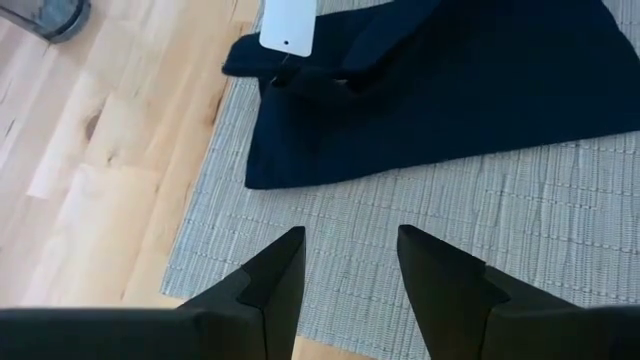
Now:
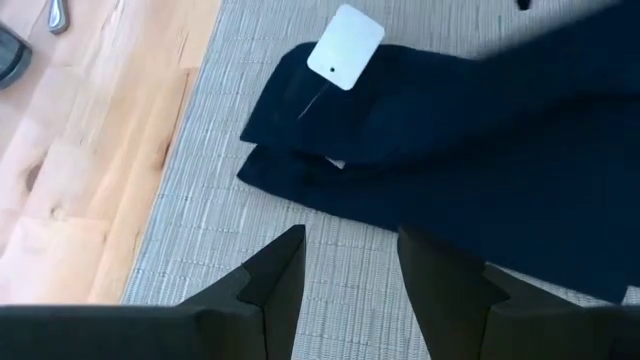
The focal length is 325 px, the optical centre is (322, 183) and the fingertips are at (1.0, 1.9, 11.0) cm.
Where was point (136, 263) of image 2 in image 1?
[187, 213]
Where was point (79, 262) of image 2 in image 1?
[133, 209]
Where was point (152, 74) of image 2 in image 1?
[205, 27]
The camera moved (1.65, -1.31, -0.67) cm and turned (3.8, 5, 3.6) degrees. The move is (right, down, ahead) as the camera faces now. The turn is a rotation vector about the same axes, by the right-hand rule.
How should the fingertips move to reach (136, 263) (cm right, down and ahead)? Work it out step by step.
Match in image 1: (187, 213)
Lens distortion: small
Without the rotation = (187, 213) rotated by (-3.8, -5, -3.6) degrees = (154, 246)
Shift in x = 154 − 136 = 18 px
Pixels from centre = 154 − 322 = -168 px
Depth = (focal length × move right − pixels from centre × move ahead) / shift = (325 × 1.65 − (-168) × (-0.67)) / 18 = (536.25 − 112.56) / 18 = 423.69 / 18 = 23.5 cm
Right of the camera ≈ -13.6 cm
Down from the camera ≈ 5.9 cm
Offset = (right, down, depth) − fingertips = (-13.6, 5.9, 23.5) − (1.0, 1.9, 11.0) = (-14.6, 4.0, 12.5) cm
Between the fingers? no
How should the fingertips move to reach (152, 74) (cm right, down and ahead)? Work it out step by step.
Match in image 1: (205, 27)
Lens distortion: small
Without the rotation = (205, 27) rotated by (-3.8, -5, -3.6) degrees = (167, 56)
Shift in y = 56 − 74 = -18 px
Pixels from centre = 56 − 183 = -127 px
Depth = (focal length × move down − pixels from centre × move ahead) / shift = (325 × (-1.31) − (-127) × (-0.67)) / (-18) = (-425.75 − 85.09) / (-18) = -510.84 / (-18) = 28.4 cm
Right of the camera ≈ -15.0 cm
Down from the camera ≈ -9.6 cm
Offset = (right, down, depth) − fingertips = (-15.0, -9.6, 28.4) − (1.0, 1.9, 11.0) = (-16.0, -11.5, 17.4) cm
Between the fingers? no
